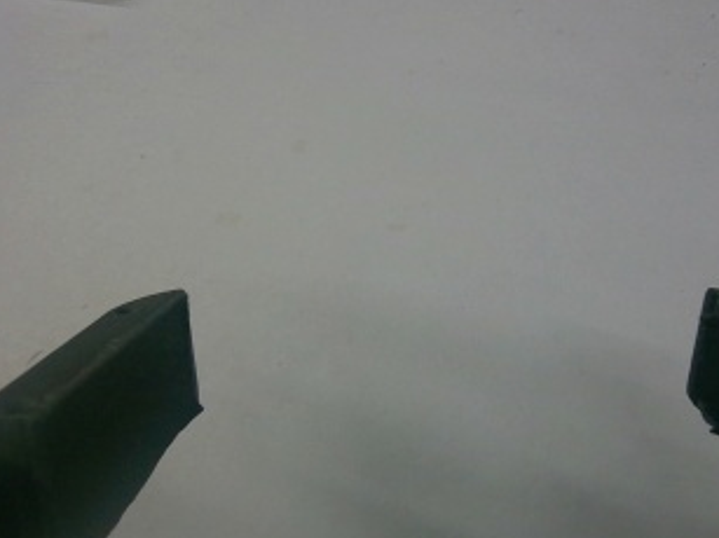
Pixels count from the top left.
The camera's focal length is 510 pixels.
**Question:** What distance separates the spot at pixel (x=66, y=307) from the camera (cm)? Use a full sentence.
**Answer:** Measured from the camera, the spot at pixel (x=66, y=307) is 16.4 cm away.

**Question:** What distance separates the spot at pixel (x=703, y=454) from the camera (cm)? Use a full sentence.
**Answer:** Measured from the camera, the spot at pixel (x=703, y=454) is 11.3 cm away.

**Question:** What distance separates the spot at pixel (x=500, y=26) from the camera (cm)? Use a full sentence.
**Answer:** Measured from the camera, the spot at pixel (x=500, y=26) is 24.2 cm away.

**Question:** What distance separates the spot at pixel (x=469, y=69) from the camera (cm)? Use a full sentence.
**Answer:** Measured from the camera, the spot at pixel (x=469, y=69) is 22.2 cm away.

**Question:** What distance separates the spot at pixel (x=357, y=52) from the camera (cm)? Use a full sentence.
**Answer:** Measured from the camera, the spot at pixel (x=357, y=52) is 24.2 cm away.

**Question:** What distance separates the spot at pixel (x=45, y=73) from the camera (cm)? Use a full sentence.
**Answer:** Measured from the camera, the spot at pixel (x=45, y=73) is 26.6 cm away.

